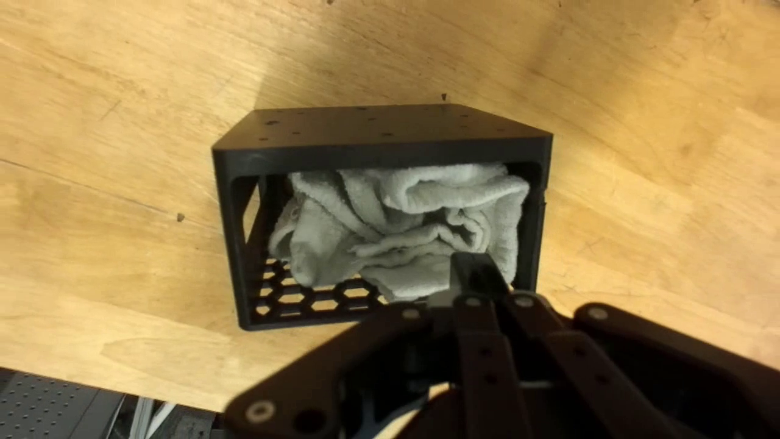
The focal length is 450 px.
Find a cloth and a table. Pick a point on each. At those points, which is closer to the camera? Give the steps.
Cloth: at (400, 228), depth ≈ 20.6 cm
Table: at (121, 274), depth ≈ 30.7 cm
Compare the depths: 20.6 < 30.7
Answer: cloth
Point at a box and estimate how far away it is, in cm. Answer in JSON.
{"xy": [378, 155], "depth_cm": 16.9}
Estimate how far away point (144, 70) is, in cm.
26.7
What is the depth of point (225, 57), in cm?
27.1
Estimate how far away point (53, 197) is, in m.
0.283
